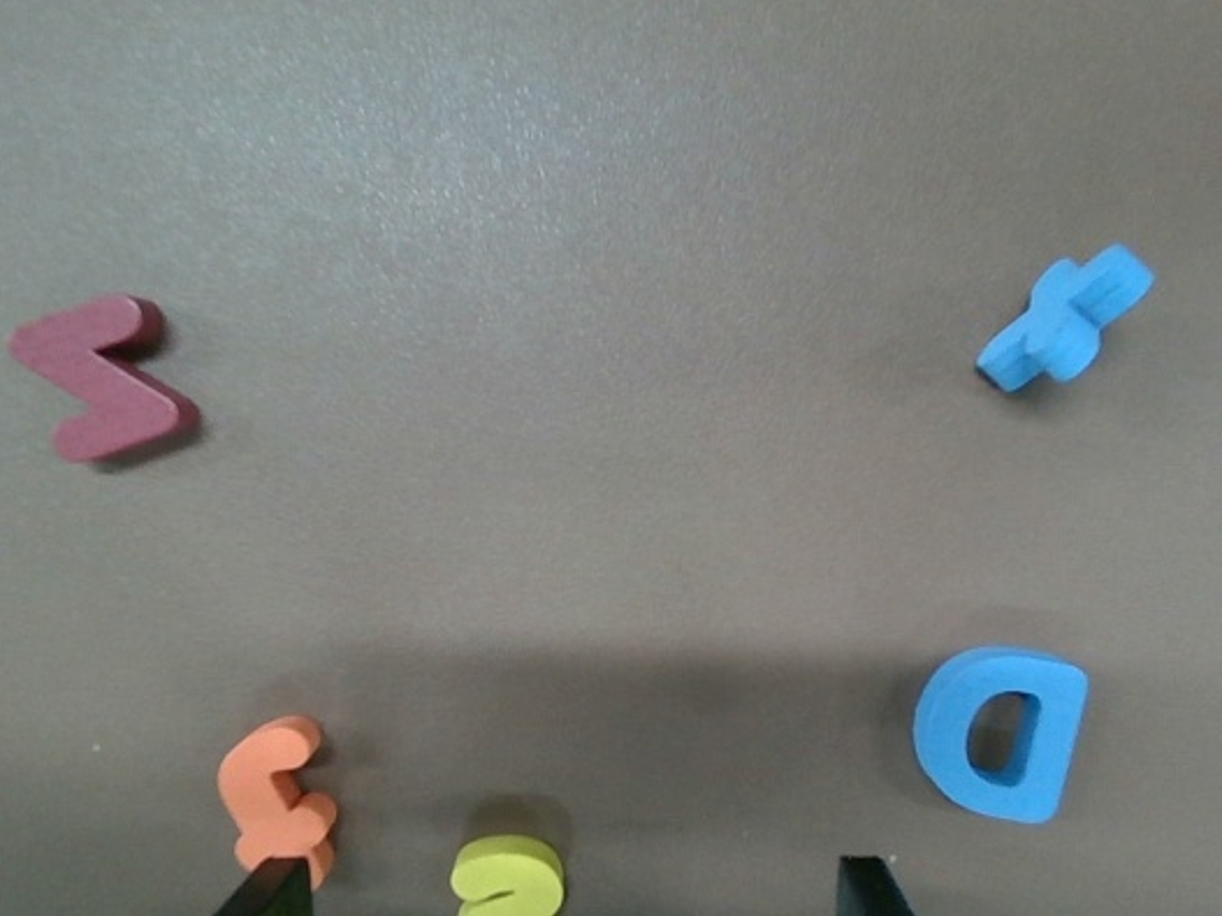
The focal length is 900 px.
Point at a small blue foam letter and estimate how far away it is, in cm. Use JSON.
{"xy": [1026, 791], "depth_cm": 16.6}
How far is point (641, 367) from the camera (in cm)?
16.1
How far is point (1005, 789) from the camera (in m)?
0.166
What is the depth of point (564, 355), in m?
0.160
